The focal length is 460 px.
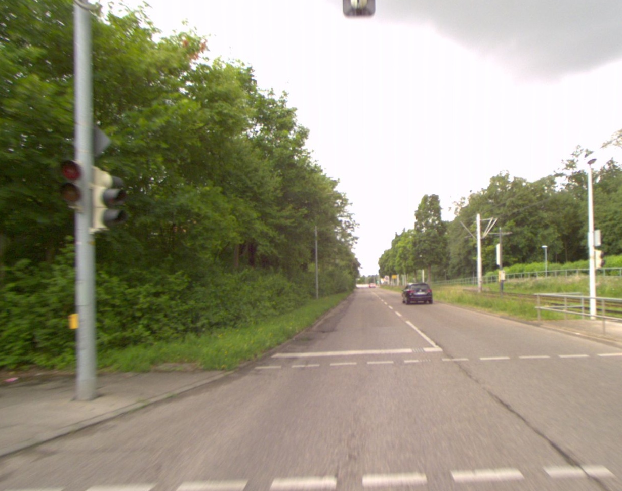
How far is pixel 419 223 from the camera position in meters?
44.7

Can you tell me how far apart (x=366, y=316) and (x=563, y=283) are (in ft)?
74.5

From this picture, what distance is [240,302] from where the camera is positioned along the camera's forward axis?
13308mm

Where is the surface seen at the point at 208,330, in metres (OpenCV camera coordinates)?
(-2.48, 2.15, 11.82)

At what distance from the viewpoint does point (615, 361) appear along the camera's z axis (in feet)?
27.0

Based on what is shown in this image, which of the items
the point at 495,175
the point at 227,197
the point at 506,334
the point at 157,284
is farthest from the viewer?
the point at 495,175

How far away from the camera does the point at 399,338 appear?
1323cm

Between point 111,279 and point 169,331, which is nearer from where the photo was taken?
point 111,279

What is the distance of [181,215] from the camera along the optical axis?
1037 centimetres

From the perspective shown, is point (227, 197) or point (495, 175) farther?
point (495, 175)

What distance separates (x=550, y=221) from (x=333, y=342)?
6825 cm

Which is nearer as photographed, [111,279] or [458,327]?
[111,279]

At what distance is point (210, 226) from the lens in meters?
11.2

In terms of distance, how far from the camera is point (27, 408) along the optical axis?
6.76 m

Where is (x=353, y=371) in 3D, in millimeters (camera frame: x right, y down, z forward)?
(824, 2343, 8372)

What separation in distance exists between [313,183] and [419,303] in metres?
10.9

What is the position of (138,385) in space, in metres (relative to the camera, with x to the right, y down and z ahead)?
(-2.83, 2.37, 8.00)

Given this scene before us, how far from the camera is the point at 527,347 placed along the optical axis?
10.4 metres

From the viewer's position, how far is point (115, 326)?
9.81 m

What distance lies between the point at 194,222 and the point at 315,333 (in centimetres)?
598

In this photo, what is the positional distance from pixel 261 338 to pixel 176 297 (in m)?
2.18

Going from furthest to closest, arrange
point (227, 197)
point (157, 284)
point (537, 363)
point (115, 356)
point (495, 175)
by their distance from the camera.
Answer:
point (495, 175), point (227, 197), point (157, 284), point (115, 356), point (537, 363)

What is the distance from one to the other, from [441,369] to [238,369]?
385 centimetres
